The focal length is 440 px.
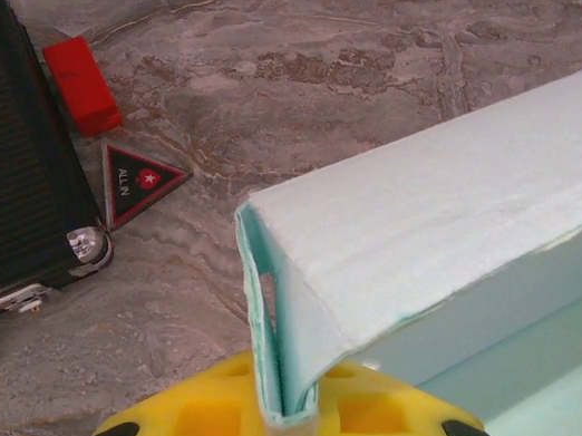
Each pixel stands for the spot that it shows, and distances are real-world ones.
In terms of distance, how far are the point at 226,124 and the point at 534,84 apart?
0.28m

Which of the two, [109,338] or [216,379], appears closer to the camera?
[216,379]

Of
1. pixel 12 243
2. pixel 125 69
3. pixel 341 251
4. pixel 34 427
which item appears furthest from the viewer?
pixel 125 69

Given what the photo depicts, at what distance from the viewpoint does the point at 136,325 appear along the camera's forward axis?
0.29 meters

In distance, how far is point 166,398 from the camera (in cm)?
7.0

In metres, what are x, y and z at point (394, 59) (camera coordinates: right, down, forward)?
(0.089, -0.137, 0.378)

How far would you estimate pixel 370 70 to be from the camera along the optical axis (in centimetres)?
37.1

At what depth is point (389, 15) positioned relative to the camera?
1.280ft

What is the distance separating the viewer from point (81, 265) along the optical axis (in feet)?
0.80

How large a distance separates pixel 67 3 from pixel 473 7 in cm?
35.8

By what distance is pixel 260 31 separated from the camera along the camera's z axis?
0.36 meters

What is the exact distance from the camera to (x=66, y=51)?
29.7 cm

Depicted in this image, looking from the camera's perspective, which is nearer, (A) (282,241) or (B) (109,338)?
(A) (282,241)

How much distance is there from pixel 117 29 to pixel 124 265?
19.0 cm

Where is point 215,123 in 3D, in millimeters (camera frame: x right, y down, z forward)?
(-58, -73, 335)

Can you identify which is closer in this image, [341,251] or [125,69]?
[341,251]

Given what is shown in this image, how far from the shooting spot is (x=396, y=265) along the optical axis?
0.219 ft

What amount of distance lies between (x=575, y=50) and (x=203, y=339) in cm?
42.7

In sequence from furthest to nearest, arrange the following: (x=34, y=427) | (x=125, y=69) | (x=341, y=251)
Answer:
(x=125, y=69)
(x=34, y=427)
(x=341, y=251)

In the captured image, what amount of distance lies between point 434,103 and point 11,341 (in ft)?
1.19

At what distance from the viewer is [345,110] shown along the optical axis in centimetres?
35.7

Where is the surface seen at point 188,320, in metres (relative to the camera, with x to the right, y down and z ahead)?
(-0.069, 0.069, 0.294)
